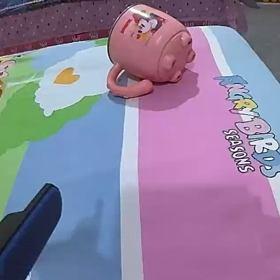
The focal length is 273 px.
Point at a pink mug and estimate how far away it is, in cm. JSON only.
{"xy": [152, 48], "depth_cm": 26.1}
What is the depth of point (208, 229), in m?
0.16
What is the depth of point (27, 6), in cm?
94.0
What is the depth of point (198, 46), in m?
0.35
